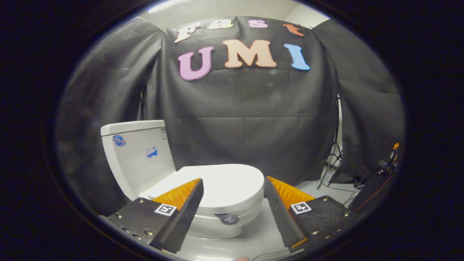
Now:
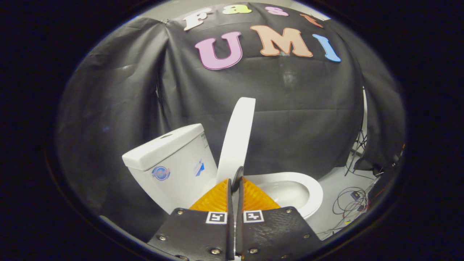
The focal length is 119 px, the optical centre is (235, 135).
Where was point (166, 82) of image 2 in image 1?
[149, 87]
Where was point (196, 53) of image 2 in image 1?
[177, 64]
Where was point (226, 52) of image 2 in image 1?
[199, 64]
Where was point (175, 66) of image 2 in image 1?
[160, 74]
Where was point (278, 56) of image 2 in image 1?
[240, 68]
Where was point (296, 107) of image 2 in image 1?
[252, 114]
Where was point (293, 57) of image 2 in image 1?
[255, 68]
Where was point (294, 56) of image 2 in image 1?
[256, 67]
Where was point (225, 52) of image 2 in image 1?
[198, 65]
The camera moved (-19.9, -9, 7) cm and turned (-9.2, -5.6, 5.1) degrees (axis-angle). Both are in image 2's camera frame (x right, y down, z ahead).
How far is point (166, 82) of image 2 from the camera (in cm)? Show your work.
In image 1: (149, 87)
Lens distortion: too large to triangulate
Depth ≈ 60.6 cm
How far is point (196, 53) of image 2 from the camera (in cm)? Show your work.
In image 1: (177, 64)
Lens distortion: too large to triangulate
Depth ≈ 60.6 cm
